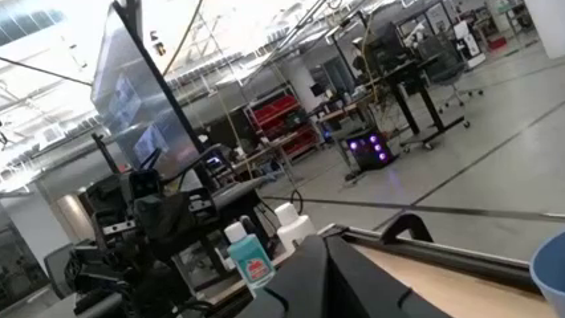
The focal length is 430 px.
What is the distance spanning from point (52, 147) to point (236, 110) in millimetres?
2077

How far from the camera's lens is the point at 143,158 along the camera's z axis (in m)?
1.437

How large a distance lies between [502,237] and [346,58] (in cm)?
336.6

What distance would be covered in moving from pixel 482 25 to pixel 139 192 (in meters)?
5.896

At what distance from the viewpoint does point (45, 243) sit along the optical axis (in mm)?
4828

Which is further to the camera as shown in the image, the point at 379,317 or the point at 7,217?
the point at 7,217

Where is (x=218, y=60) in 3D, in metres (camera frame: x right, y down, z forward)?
(-0.723, -1.106, 4.922)

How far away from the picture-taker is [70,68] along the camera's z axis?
4.456m

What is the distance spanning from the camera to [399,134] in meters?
5.598

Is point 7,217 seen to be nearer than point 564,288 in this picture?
No

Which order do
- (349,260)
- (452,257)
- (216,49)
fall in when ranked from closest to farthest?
(349,260)
(452,257)
(216,49)

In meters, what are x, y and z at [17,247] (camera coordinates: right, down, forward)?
(-2.954, 0.985, 4.758)

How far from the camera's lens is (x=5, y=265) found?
186.39 inches

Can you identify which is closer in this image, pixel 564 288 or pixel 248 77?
pixel 564 288

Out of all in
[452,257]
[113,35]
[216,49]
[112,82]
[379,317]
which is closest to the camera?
[379,317]

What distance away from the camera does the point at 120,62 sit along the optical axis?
1.159 meters

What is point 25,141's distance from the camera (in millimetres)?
4616

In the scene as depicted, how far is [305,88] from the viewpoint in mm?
5311

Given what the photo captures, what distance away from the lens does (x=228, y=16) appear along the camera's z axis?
489.0 cm

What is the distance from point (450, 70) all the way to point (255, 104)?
98.69 inches

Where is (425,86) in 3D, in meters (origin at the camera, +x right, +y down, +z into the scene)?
(1.580, -0.797, 4.816)

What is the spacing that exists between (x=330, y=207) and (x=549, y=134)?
216.3 cm

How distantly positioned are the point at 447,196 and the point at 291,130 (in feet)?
7.961
